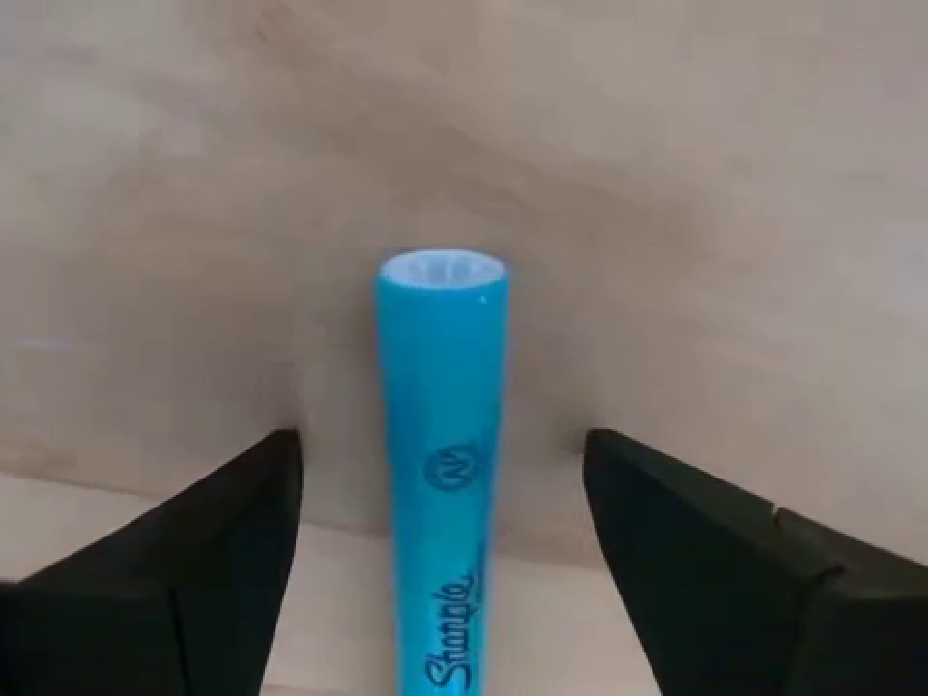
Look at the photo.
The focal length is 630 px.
(1) Do you know how far the fingertips are from the blue marker at (445, 287)?
Solution: 3.7 cm.
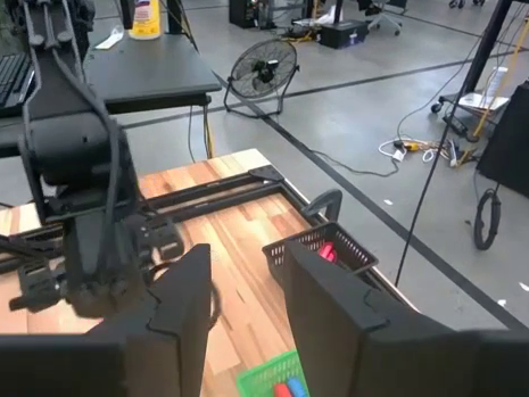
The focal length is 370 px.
(2) Do you know how far the fingertips are from the green basket at (277, 370)?
Solution: 41.7 cm.
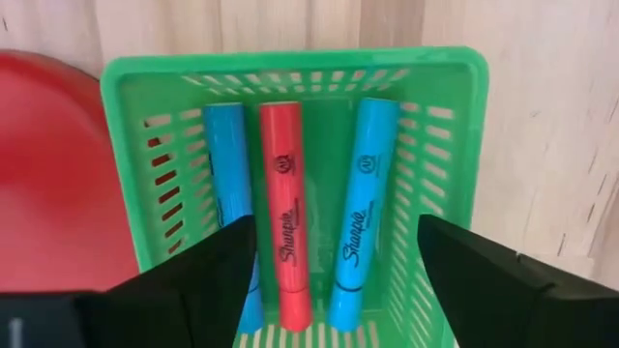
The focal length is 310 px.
(3) Do you know how far the fingertips are from the blue marker at (379, 111)?
Solution: 5.2 cm.
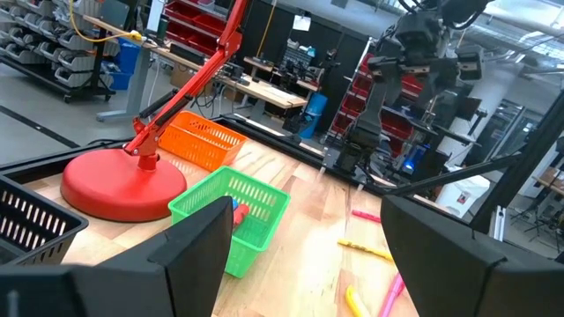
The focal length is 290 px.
(4) Do you know how far the fingertips are from the green bin at (226, 183)?
Solution: 34.3 cm.
